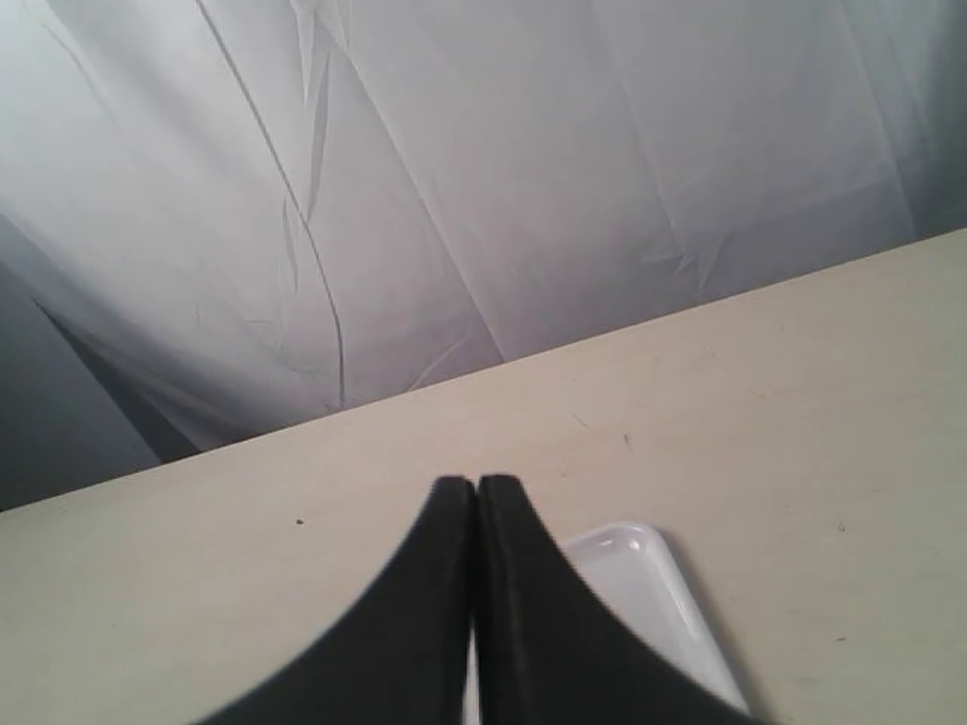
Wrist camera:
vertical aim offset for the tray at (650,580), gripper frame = 23.8 centimeters down
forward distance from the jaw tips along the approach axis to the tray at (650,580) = 28.3 centimeters
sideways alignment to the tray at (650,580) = 11.0 centimeters to the right
